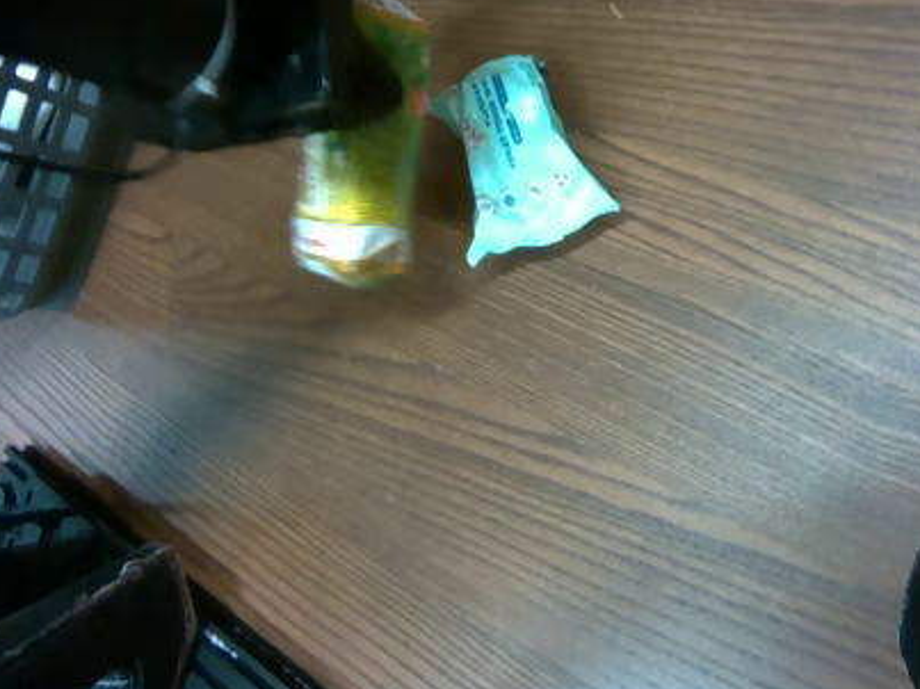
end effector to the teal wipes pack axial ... 319 millimeters
